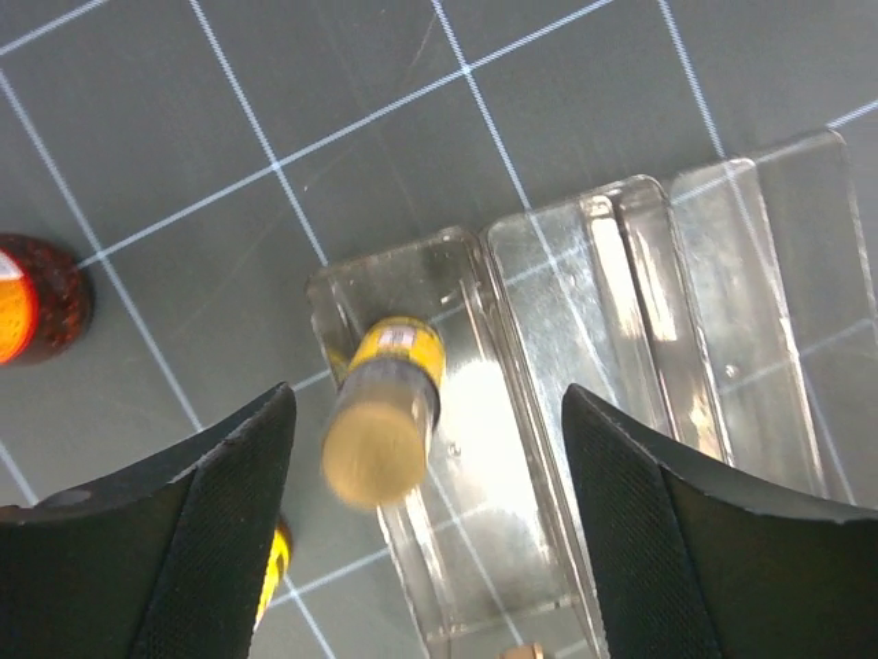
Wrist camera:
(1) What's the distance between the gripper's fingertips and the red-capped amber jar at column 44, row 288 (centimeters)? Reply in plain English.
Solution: Around 20.8 cm to the red-capped amber jar at column 44, row 288.
